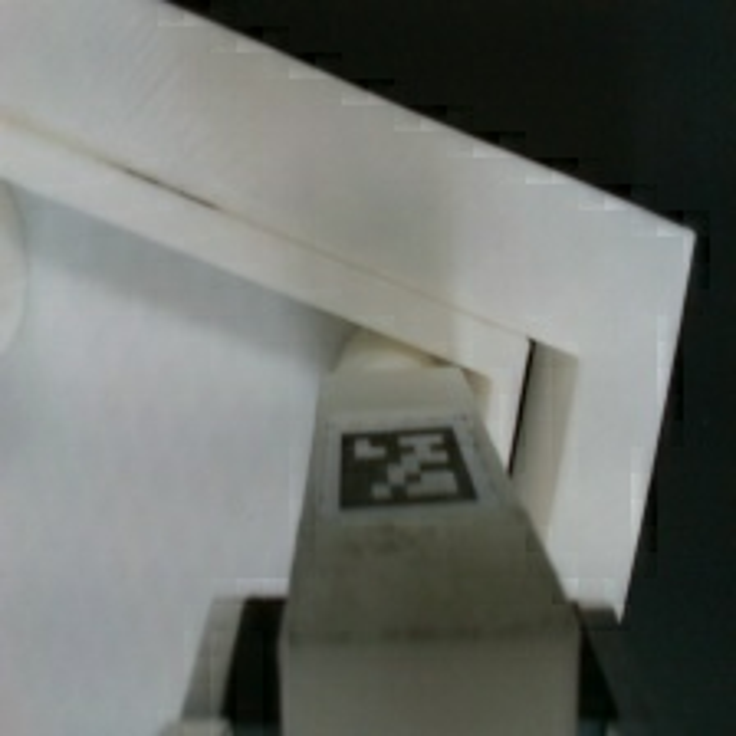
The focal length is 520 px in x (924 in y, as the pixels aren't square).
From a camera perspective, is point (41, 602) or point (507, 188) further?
point (41, 602)

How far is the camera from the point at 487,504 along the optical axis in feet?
0.23

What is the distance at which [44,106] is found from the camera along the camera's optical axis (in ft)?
0.34

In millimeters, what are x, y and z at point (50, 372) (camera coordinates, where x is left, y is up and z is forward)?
(86, -2, 140)

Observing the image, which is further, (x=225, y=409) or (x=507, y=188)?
(x=225, y=409)

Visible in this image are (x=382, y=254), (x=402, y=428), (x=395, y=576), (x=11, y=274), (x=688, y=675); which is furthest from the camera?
(x=688, y=675)

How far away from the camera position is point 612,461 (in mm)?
115

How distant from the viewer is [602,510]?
116 millimetres

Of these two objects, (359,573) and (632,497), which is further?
(632,497)

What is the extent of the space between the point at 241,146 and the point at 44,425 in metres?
0.08

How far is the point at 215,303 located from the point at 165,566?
4.5 cm

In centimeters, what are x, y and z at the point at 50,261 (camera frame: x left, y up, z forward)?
(8.4, 1.5, 13.5)

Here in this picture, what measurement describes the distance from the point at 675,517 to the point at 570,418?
56 mm

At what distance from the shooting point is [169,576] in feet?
0.48

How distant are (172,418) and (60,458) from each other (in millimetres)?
32

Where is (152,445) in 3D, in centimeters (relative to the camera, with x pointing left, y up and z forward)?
(6.0, -1.3, 14.2)

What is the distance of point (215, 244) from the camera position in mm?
108

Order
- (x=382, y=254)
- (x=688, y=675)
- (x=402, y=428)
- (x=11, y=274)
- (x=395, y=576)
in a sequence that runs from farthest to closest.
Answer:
1. (x=688, y=675)
2. (x=11, y=274)
3. (x=382, y=254)
4. (x=402, y=428)
5. (x=395, y=576)

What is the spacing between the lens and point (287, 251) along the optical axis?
0.11 m

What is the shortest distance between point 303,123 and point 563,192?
0.05 m

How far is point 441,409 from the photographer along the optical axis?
3.62 inches

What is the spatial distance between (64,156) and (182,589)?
0.07 m

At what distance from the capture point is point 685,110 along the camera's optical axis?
132mm
